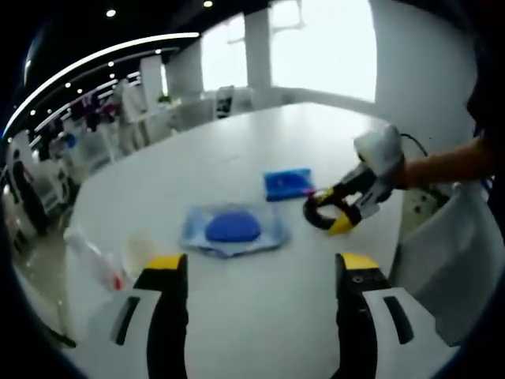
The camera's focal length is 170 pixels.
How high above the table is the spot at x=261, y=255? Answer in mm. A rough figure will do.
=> 0 mm
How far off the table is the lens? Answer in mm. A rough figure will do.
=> 265 mm
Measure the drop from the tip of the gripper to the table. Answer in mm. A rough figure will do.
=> 152 mm
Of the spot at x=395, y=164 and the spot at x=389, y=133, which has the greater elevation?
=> The spot at x=389, y=133
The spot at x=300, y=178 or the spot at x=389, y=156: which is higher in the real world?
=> The spot at x=389, y=156
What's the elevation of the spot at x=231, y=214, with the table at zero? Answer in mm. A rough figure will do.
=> 15 mm
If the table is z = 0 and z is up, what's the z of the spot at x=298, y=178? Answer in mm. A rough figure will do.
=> 28 mm
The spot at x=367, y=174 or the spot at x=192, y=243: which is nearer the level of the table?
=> The spot at x=192, y=243
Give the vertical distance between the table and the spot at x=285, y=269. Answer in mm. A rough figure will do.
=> 0 mm
